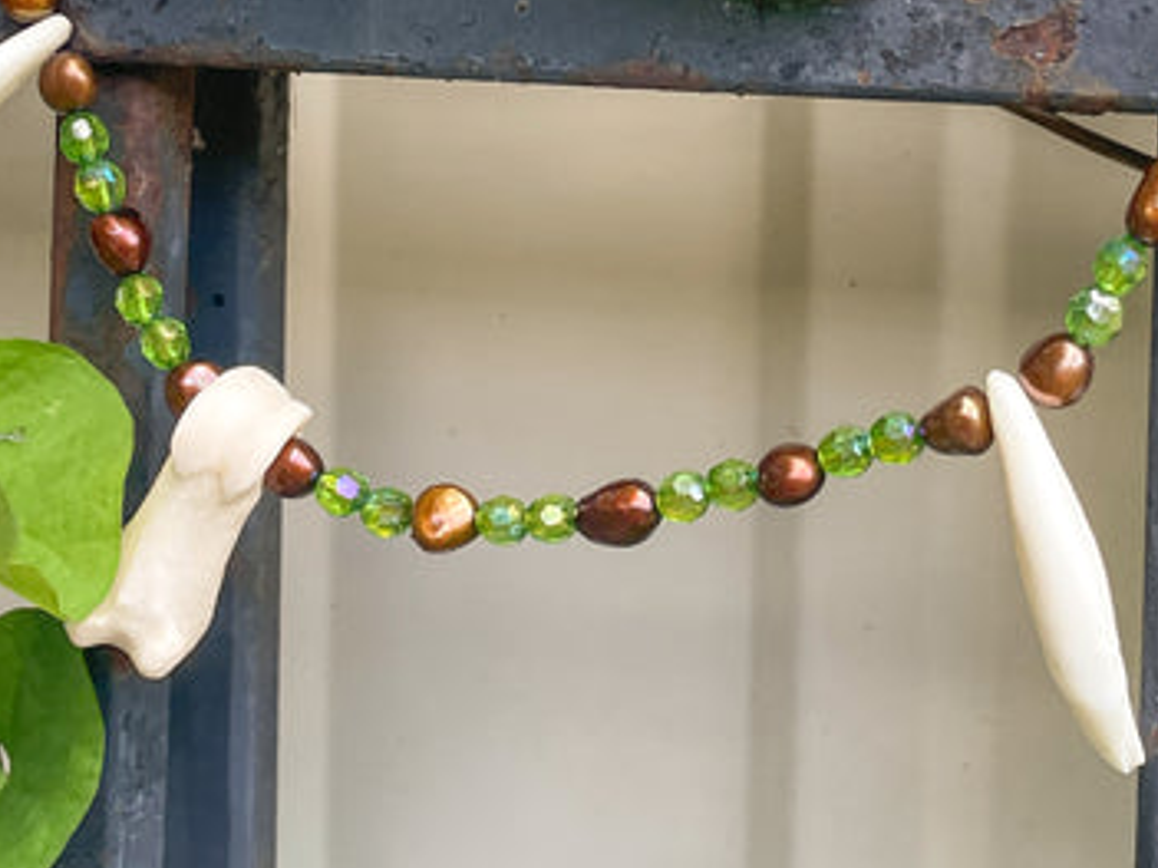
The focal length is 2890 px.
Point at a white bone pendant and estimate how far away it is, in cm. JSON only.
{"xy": [1063, 579], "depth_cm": 34.8}
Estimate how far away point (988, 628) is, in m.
0.450
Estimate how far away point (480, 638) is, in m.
0.473
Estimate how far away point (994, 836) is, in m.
0.451
